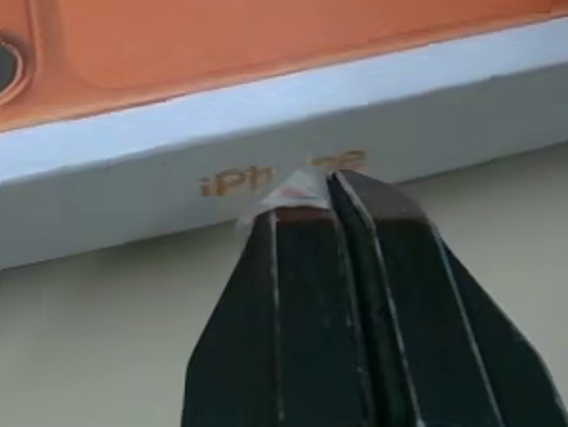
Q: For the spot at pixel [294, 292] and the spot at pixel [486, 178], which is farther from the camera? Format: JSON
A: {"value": "spot at pixel [486, 178]"}
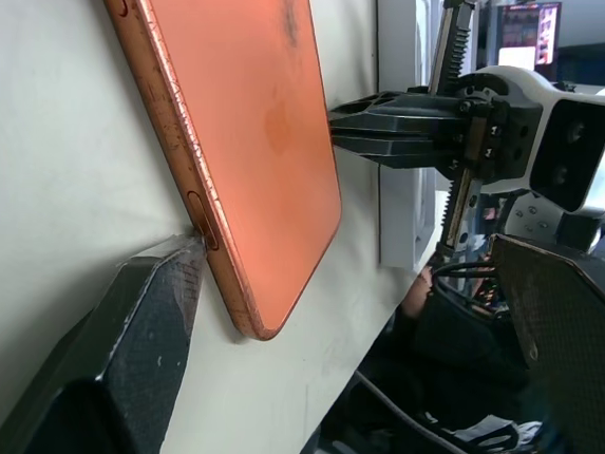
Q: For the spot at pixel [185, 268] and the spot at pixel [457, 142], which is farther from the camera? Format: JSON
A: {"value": "spot at pixel [457, 142]"}
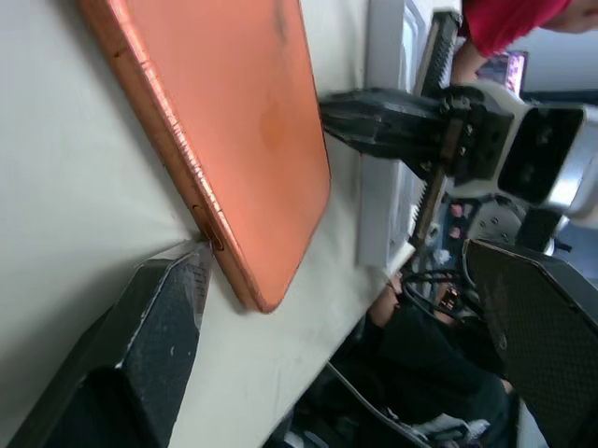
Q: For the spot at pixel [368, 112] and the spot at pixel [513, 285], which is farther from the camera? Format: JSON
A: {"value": "spot at pixel [368, 112]"}
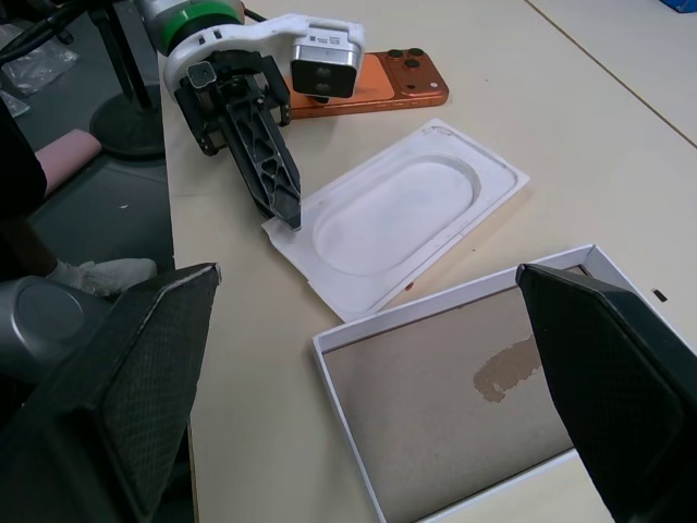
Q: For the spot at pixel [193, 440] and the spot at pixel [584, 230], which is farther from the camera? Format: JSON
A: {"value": "spot at pixel [584, 230]"}
